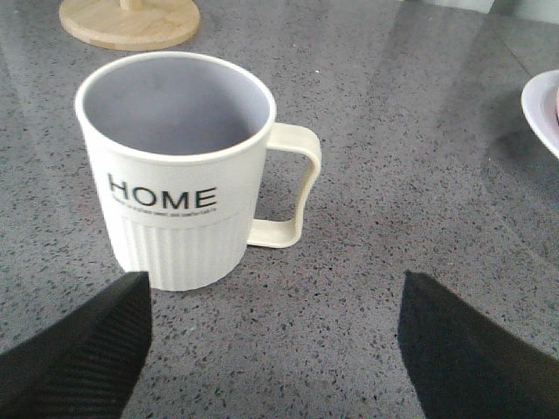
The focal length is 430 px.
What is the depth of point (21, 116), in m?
0.31
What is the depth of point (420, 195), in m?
0.31
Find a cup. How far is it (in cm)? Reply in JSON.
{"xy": [179, 166], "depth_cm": 16.2}
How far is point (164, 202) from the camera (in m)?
0.18
